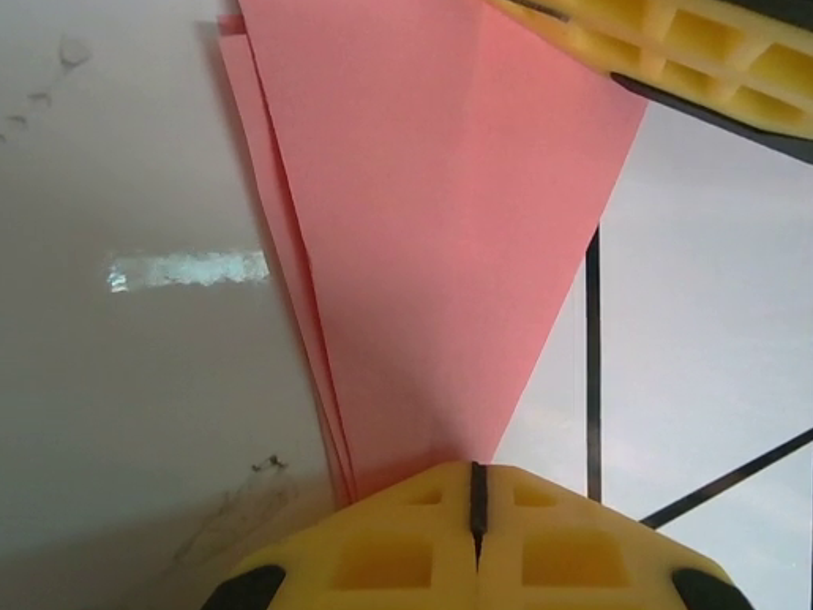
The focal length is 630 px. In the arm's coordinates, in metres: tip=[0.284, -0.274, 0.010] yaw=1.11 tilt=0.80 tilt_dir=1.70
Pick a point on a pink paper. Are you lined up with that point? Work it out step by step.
Pink paper: pixel (452, 152)
Where the gripper would land if it went straight down: (460, 489)
Gap right in the image ~ -0.002 m
Gap up in the image ~ 0.051 m
Image right, in the arm's axes = (cos(yaw), sin(yaw)) = (cos(1.11), sin(1.11)) = (0.445, 0.896)
Image up, in the arm's axes = (-sin(yaw), cos(yaw)) = (-0.896, 0.445)
Move = gap right * image right + gap up * image up = -0.002 * (0.445, 0.896) + 0.051 * (-0.896, 0.445) = (-0.047, 0.021) m
Goal = tip + move = (0.284, -0.274) + (-0.047, 0.021) = (0.237, -0.253) m
Length of the move = sqrt((-0.047)**2 + 0.021**2) = 0.051 m
Lined up (within 0.02 m)? 0.051 >= 0.02, so no
